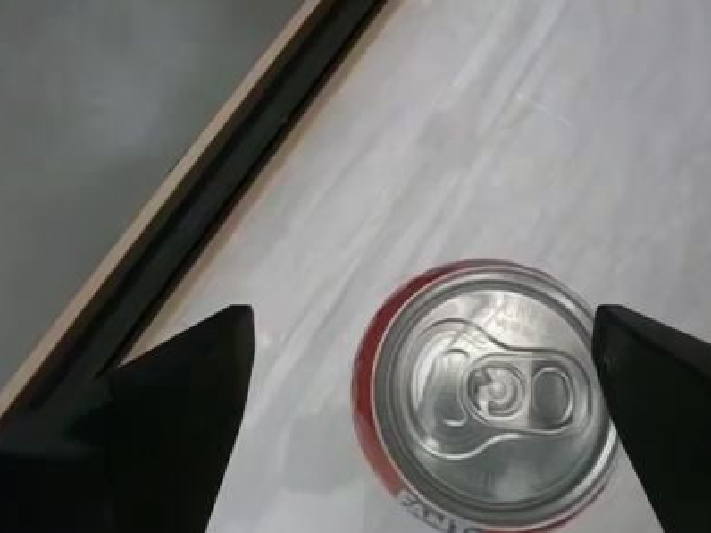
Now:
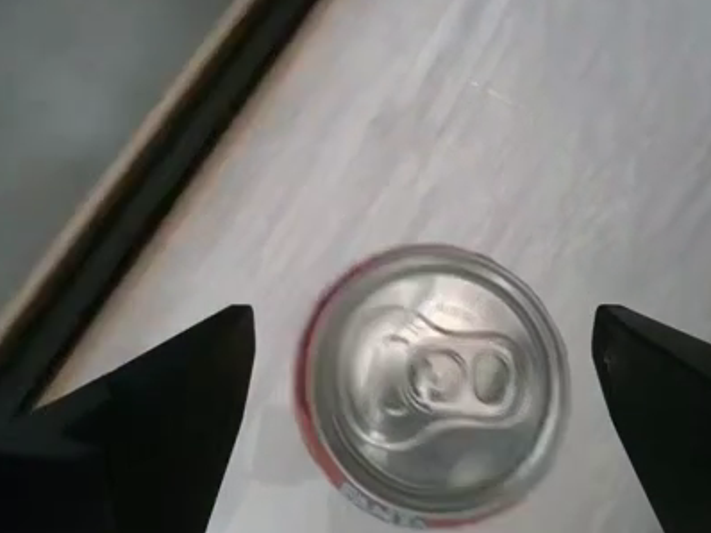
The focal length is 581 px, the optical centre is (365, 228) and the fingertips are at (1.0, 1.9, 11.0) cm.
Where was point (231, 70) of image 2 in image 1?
[291, 79]
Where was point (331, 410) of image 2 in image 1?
[391, 419]
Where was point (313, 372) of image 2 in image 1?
[374, 381]
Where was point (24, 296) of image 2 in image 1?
[85, 294]
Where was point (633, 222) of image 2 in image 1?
[688, 241]
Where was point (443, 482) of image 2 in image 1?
[500, 493]
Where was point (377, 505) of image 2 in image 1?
[434, 513]
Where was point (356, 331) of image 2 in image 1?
[416, 342]
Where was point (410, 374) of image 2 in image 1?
[469, 386]
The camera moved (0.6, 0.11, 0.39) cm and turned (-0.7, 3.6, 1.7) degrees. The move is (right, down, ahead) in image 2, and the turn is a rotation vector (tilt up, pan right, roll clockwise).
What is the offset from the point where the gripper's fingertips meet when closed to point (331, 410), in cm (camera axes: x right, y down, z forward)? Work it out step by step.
Same point in image 1: (391, 419)
Lens distortion: small
With the camera's turn undone = (391, 419) rotated by (0.7, -3.6, -1.7) degrees = (360, 411)
Disparity in x = 360 - 331 = 29 px
Pixels from centre = 360 - 365 = -5 px
Depth = (focal length * move right - pixels from centre * move ahead) / disparity = (581 * 0.6 - (-5) * 0.39) / 29 = (348.6 - (-1.95)) / 29 = 350.55 / 29 = 12.1 cm
Right of the camera = (x - centre x) * depth / focal length = (331 - 365) * 12.1 / 581 = -0.7 cm
Down from the camera = (y - centre y) * depth / focal length = (410 - 228) * 12.1 / 581 = 3.8 cm
From the fingertips = (right, down, depth) - fingertips = (-0.7, 3.8, 12.1) - (1.0, 1.9, 11.0) = (-1.7, 1.9, 1.1) cm
Between the fingers? no
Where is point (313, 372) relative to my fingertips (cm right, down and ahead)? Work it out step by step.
Same point in image 1: (374, 381)
Lens distortion: small
With the camera's turn undone = (374, 381) rotated by (0.7, -3.6, -1.7) degrees = (342, 374)
Disparity in x = 342 - 313 = 29 px
Pixels from centre = 342 - 365 = -23 px
Depth = (focal length * move right - pixels from centre * move ahead) / disparity = (581 * 0.6 - (-23) * 0.39) / 29 = (348.6 - (-8.97)) / 29 = 357.57 / 29 = 12.3 cm
Right of the camera = (x - centre x) * depth / focal length = (313 - 365) * 12.3 / 581 = -1.1 cm
Down from the camera = (y - centre y) * depth / focal length = (372 - 228) * 12.3 / 581 = 3.0 cm
From the fingertips = (right, down, depth) - fingertips = (-1.1, 3.0, 12.3) - (1.0, 1.9, 11.0) = (-2.1, 1.1, 1.3) cm
Between the fingers? maybe
